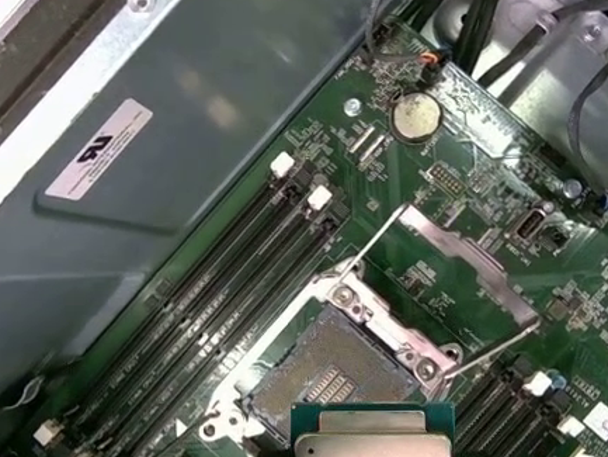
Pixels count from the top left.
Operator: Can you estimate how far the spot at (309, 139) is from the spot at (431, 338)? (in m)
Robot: 0.101
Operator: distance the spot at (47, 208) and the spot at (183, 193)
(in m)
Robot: 0.073
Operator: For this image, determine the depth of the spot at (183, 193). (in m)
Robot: 0.208
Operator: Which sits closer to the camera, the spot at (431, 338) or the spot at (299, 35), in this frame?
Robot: spot at (299, 35)
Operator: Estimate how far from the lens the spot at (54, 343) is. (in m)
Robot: 0.222
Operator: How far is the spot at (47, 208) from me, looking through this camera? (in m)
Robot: 0.137
